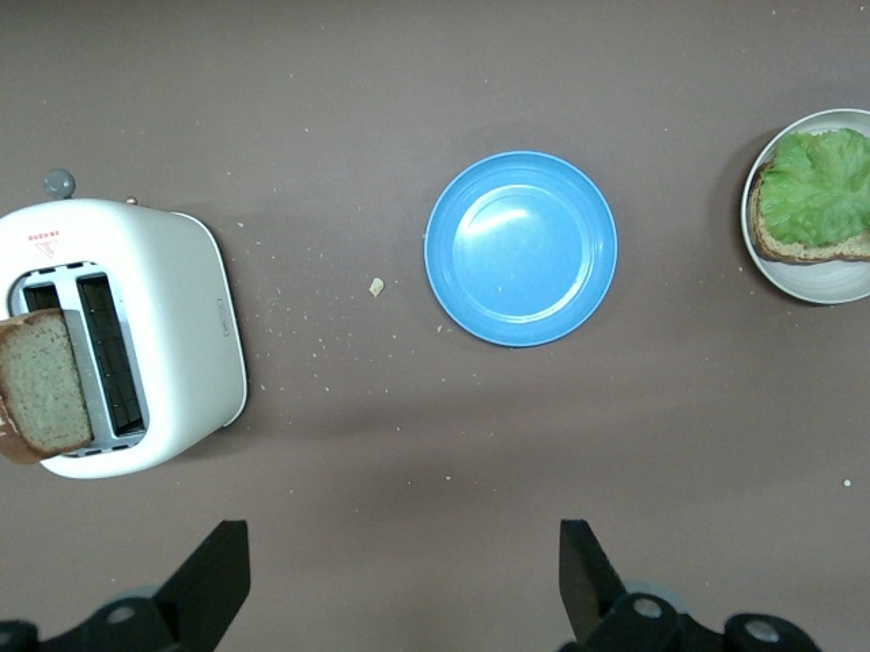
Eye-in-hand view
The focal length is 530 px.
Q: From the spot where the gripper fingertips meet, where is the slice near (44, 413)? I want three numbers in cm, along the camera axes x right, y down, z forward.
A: (-27.2, -0.4, 20.8)
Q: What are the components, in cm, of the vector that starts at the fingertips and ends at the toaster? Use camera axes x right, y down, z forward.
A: (-22.5, -10.6, 24.0)
